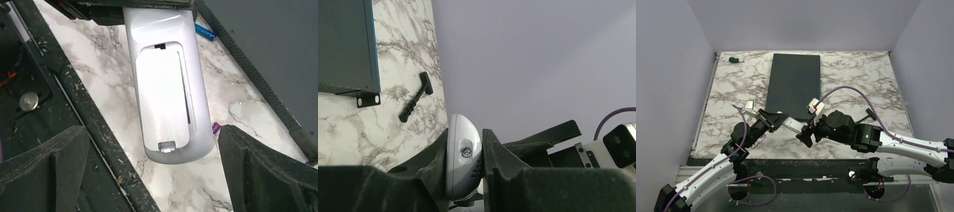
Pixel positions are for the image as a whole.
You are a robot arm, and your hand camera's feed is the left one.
In the left-right direction, the white remote at (x=166, y=88) is displaced from the claw by 7 mm to the right.
The approach depth from the fingertips to the white remote at (x=166, y=88) is about 28 mm.
